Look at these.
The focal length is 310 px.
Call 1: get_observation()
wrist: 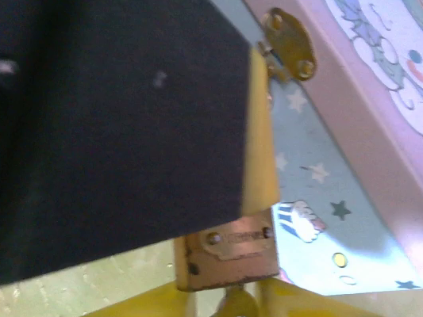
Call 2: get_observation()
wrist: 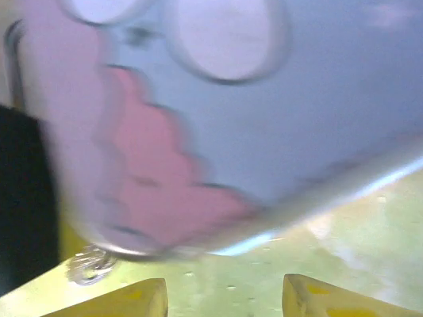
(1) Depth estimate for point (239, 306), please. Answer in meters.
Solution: 0.11
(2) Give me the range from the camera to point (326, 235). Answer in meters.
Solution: 0.11
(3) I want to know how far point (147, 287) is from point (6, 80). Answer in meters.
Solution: 0.15
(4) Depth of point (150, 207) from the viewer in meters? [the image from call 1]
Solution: 0.04
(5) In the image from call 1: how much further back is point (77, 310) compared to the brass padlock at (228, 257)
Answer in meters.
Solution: 0.05
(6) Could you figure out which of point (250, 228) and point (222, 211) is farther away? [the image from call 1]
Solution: point (250, 228)
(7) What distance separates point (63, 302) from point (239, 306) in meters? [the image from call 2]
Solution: 0.07
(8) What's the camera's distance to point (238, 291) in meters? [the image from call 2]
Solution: 0.11
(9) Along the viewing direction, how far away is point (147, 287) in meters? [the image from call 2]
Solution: 0.08
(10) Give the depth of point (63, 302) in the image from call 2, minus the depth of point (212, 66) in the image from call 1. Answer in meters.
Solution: 0.07
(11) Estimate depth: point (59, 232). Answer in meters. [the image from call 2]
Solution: 0.08
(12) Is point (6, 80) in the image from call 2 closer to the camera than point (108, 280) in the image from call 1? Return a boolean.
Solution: false
